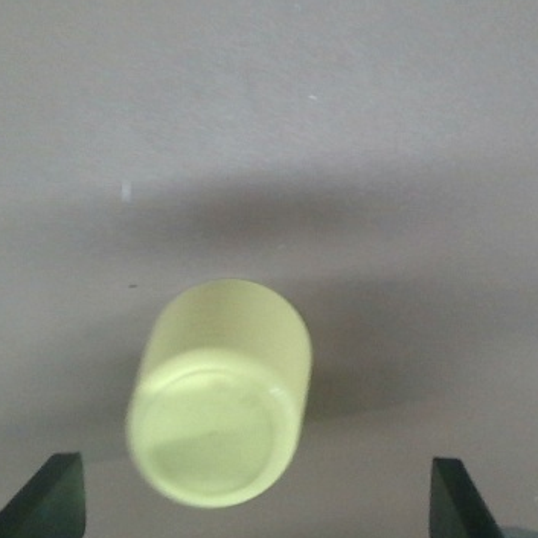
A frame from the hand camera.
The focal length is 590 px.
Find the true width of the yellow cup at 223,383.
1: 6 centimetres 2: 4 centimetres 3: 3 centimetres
1
